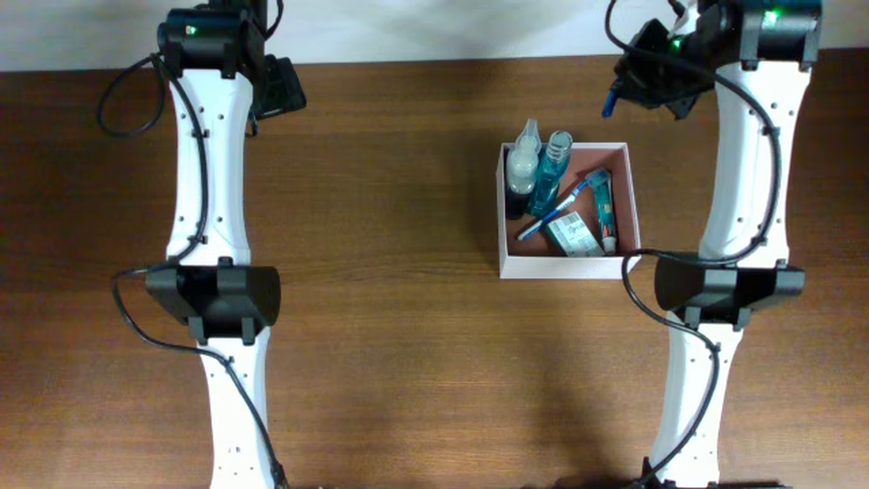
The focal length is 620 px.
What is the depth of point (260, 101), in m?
0.716
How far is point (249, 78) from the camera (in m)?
0.593
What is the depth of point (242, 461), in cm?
65.6
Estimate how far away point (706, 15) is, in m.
0.561
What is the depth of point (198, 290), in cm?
61.2
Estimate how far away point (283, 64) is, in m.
0.782
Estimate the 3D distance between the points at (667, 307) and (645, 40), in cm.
29.5
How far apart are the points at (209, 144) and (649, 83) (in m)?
0.469
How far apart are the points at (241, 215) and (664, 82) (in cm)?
46.8
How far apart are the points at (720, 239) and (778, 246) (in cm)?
4.8
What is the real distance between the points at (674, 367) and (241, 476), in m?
0.479
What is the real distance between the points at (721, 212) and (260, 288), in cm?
43.7
